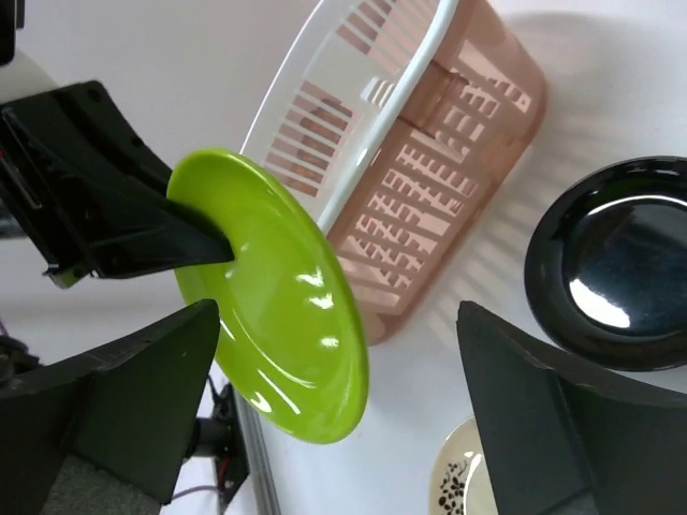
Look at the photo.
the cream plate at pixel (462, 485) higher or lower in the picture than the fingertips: lower
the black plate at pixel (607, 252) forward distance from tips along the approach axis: 118 millimetres
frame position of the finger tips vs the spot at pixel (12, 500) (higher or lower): higher
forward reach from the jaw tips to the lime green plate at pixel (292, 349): 19 millimetres
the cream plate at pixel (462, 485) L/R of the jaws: right
